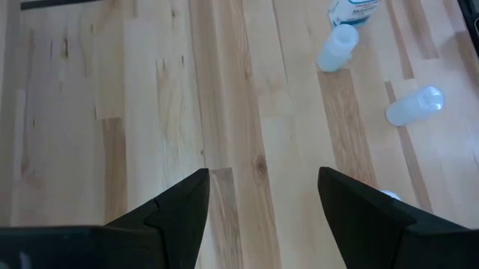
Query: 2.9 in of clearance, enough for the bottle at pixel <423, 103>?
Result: yes
